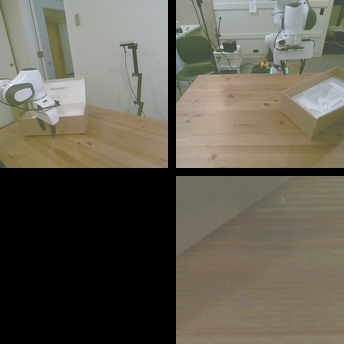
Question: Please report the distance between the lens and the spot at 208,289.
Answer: 246 millimetres.

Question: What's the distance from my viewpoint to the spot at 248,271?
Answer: 245 millimetres.

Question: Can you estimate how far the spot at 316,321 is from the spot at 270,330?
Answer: 25 millimetres.

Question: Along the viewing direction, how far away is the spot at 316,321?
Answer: 240 millimetres.

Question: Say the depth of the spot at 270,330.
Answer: 241 millimetres.

